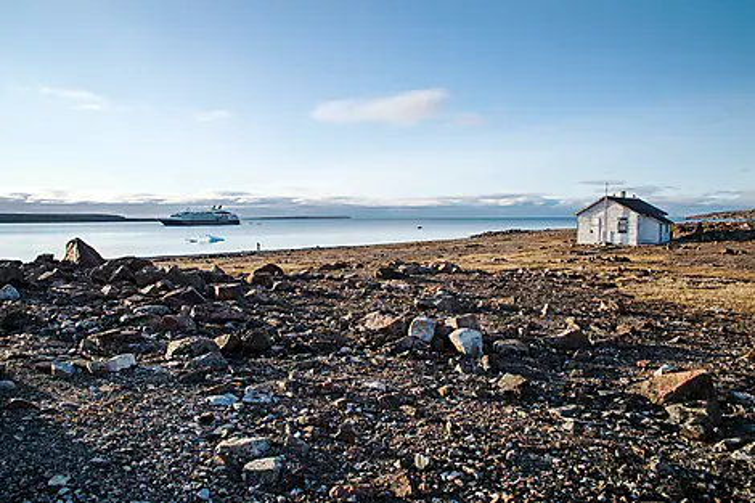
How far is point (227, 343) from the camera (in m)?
7.941
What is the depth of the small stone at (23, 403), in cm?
567.2
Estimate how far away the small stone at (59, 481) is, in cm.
425.8
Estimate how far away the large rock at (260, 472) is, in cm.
448.4
